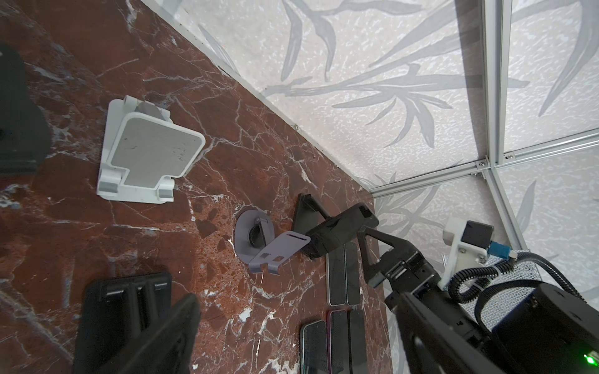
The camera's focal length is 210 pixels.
(1) If I want the jaws centered on the white stand at (150, 150) vertically in the wrist view, how far up or down do I go in cm? Digits only. Count down as positive.
Solution: -2.8
(2) How far left or right should I steer the arm to line up with the white stand at (150, 150) in cm? Digits only. Use signs: + is right.
Solution: -13.6
